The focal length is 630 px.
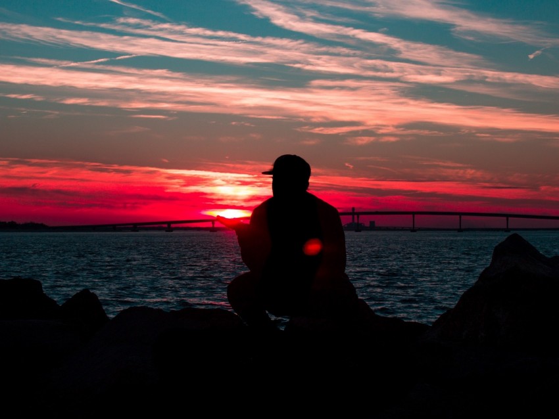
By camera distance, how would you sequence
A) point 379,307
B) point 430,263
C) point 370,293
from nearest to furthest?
point 379,307 → point 370,293 → point 430,263

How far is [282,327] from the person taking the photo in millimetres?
15414

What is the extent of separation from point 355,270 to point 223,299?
18511 mm

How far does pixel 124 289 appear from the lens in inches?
1096

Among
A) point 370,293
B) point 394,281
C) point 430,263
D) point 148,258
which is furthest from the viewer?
point 148,258

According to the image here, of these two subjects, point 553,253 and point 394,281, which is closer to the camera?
point 394,281

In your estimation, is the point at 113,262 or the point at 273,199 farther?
the point at 113,262

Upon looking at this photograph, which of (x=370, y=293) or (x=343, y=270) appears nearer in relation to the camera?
(x=343, y=270)

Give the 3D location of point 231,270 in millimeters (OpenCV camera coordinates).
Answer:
(-3203, 4031, 41781)

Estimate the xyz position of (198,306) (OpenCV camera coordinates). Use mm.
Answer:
(-2715, 3269, 21250)

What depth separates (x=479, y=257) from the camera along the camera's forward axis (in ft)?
200

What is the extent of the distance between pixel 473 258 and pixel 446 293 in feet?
114

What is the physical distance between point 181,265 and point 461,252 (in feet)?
132

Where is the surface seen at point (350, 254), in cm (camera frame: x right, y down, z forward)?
(797, 508, 7106)

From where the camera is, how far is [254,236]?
4992 millimetres

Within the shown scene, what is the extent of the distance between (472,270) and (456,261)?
44.4ft

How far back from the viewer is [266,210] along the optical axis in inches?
196

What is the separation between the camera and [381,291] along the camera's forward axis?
89.4 feet

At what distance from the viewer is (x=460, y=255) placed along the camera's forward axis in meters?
65.2

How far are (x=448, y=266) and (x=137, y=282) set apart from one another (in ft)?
78.7

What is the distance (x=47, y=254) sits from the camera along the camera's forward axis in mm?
69312

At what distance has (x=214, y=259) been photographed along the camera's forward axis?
59375 mm

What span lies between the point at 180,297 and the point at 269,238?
20405 millimetres
